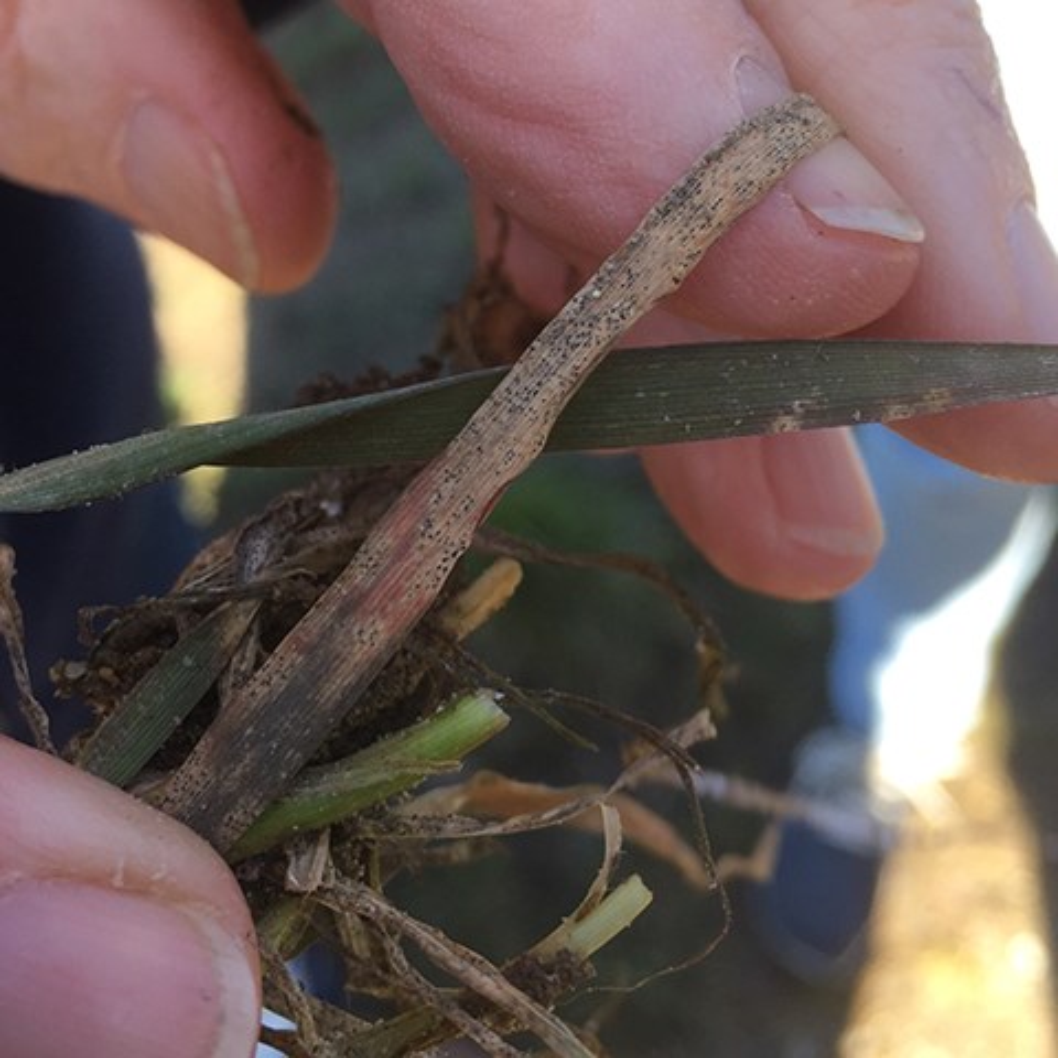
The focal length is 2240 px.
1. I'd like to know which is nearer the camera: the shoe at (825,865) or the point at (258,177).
The point at (258,177).
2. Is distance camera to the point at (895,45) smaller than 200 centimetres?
Yes.
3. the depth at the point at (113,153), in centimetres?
About 109.5 centimetres.
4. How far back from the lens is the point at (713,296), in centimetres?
About 93.1 centimetres.
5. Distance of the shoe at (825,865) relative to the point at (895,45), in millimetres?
About 956 millimetres.
